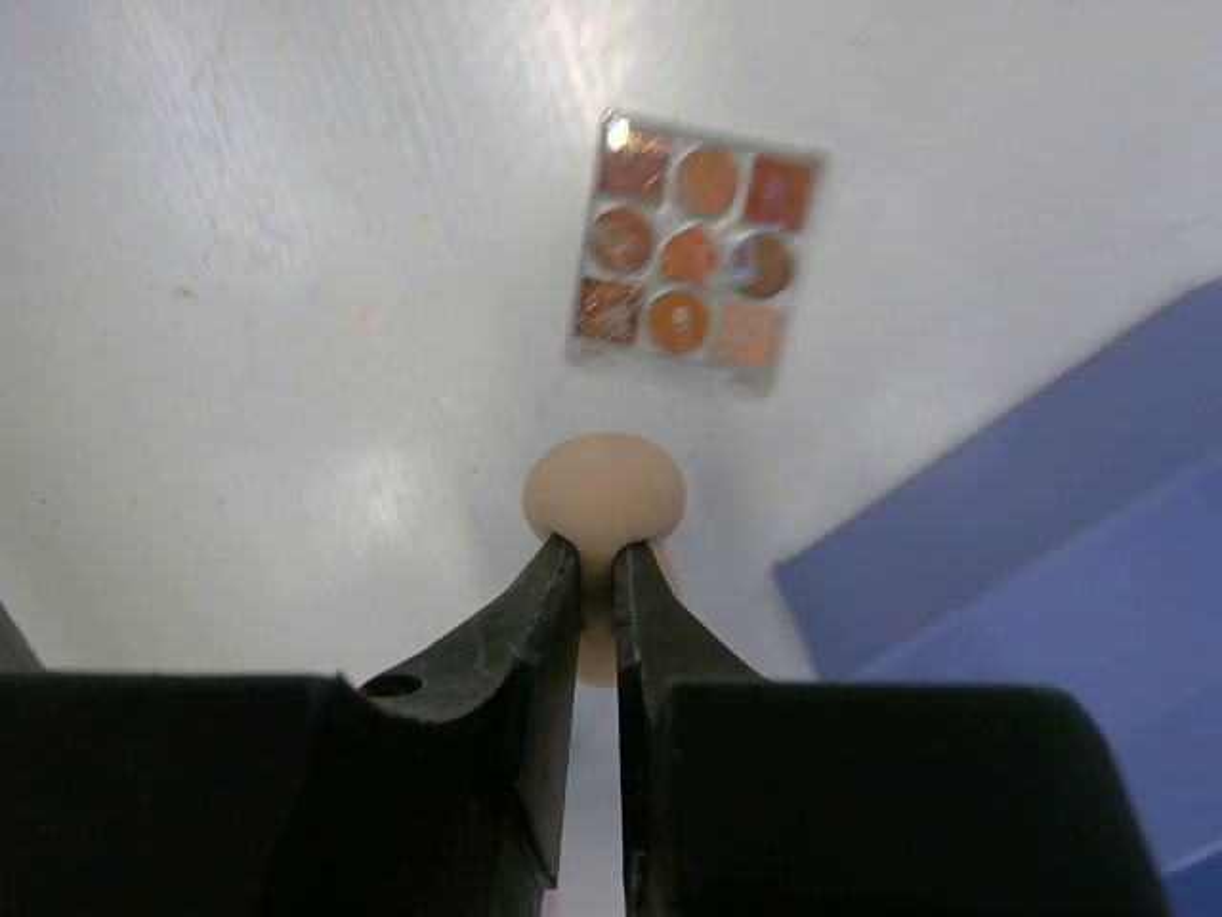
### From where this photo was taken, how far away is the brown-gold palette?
221 millimeters

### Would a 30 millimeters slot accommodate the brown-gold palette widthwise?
no

